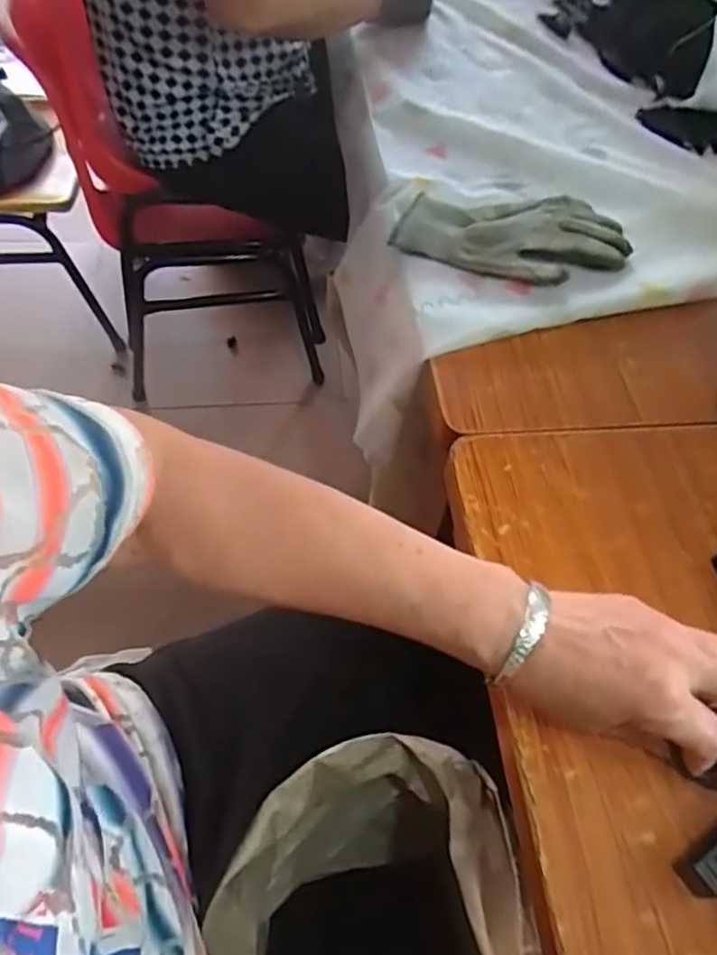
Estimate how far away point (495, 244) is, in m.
0.617
